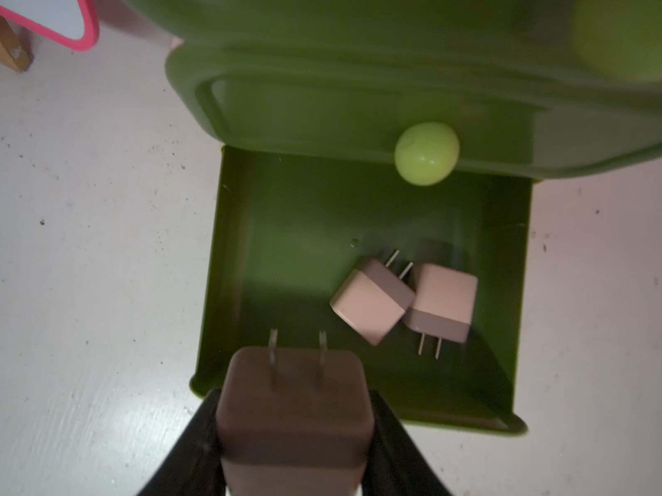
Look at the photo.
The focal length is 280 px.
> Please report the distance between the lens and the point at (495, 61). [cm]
The camera is separated from the point at (495, 61) by 6.9 centimetres.
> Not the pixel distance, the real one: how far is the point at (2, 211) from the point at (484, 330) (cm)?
The direct distance between the point at (2, 211) and the point at (484, 330) works out to 37.3 centimetres.
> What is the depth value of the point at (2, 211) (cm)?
The range from the camera to the point at (2, 211) is 18.9 centimetres.
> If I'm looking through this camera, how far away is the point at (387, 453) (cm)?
From the viewpoint of this photo, the point at (387, 453) is 6.4 centimetres away.
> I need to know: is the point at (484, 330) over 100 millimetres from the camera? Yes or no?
Yes
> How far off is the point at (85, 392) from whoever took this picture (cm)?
The distance between the lens and the point at (85, 392) is 19.2 centimetres.
